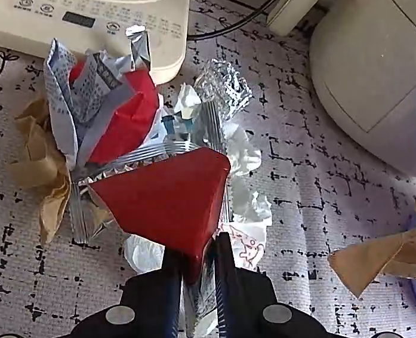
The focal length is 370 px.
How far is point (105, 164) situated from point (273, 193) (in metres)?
0.141

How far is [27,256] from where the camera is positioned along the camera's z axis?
17.5 centimetres

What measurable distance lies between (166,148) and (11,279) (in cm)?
11.1

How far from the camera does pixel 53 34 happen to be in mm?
227

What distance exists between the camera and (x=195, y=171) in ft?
0.392

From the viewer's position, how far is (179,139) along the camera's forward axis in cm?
20.6

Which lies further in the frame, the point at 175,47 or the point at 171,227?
the point at 175,47

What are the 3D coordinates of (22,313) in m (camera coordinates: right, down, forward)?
(-0.092, 0.074, 0.159)

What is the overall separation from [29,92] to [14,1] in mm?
76

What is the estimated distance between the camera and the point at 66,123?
16.4cm

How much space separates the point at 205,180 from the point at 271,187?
16.8 centimetres

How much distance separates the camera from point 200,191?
11.2 centimetres

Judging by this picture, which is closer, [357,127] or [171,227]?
[171,227]

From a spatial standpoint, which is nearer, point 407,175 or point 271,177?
point 271,177

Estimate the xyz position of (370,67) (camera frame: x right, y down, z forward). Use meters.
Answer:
(0.147, -0.089, 0.298)

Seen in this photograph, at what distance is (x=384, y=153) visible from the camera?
34.3 cm

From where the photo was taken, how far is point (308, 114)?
0.345m
